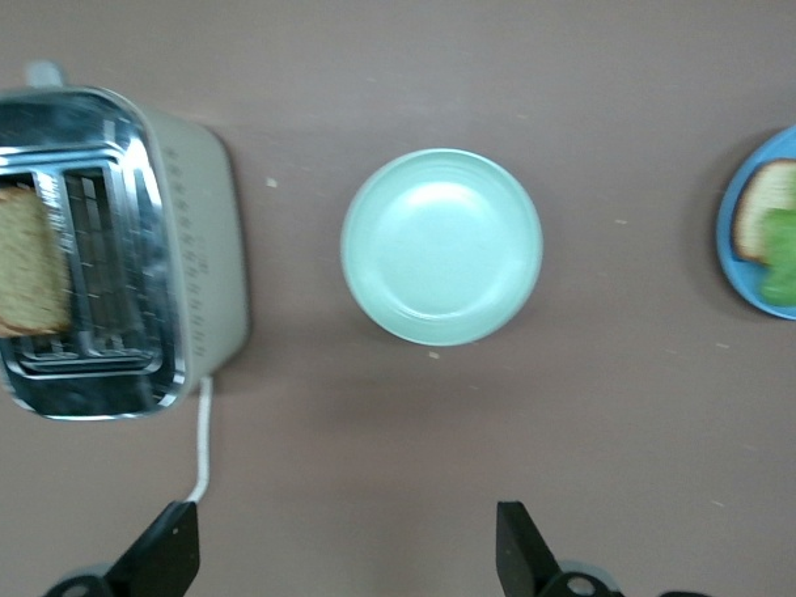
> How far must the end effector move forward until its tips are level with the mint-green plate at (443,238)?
Around 37.9 centimetres forward.
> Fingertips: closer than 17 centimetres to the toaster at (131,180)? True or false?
false
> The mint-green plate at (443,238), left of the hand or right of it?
Right!
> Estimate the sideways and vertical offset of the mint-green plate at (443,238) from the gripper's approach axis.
It's 7.4 centimetres right and 11.4 centimetres up.
